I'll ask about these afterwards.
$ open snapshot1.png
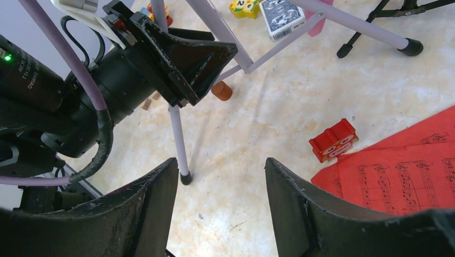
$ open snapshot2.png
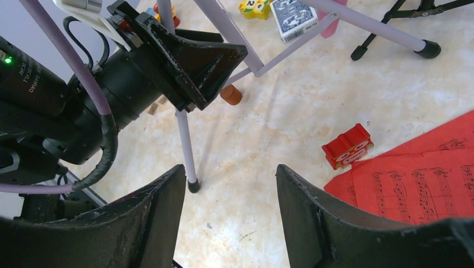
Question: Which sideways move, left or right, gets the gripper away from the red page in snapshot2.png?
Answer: Left

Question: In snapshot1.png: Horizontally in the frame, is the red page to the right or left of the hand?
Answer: Right

